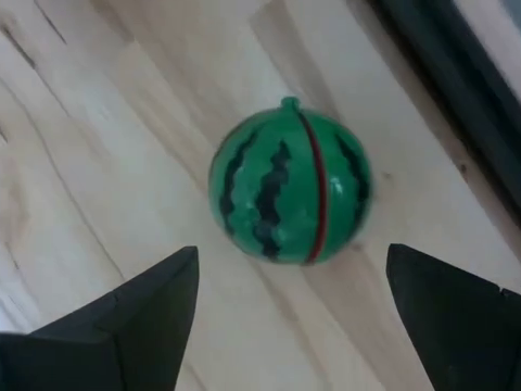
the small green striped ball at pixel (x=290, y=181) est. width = 0.063 metres
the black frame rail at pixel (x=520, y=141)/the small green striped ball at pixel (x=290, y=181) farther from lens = the black frame rail
